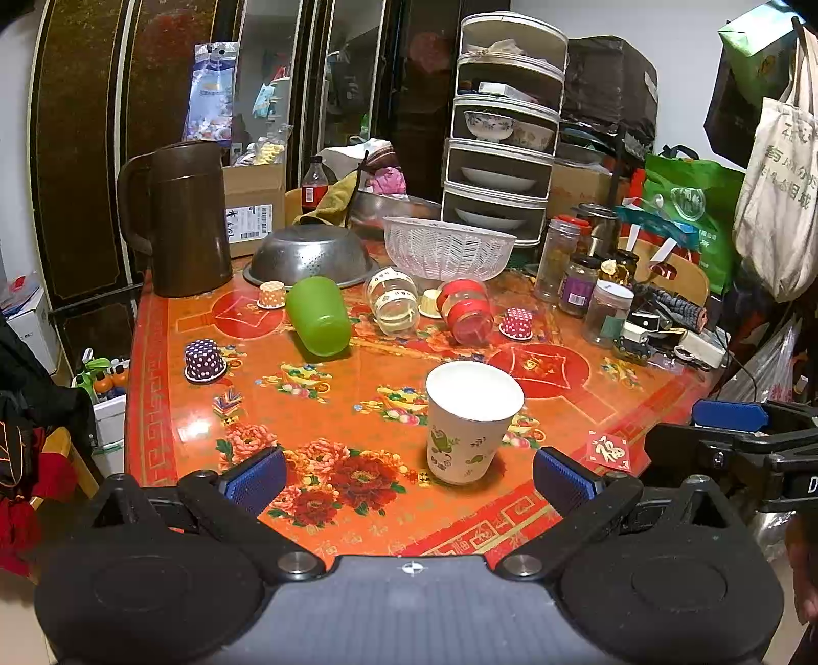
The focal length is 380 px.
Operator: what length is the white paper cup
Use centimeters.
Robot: 9.4 centimeters
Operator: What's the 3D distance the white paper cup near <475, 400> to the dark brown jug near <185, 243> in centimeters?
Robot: 53.8 centimeters
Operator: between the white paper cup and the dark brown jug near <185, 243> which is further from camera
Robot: The dark brown jug
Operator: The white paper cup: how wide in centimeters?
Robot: 5.8 centimeters
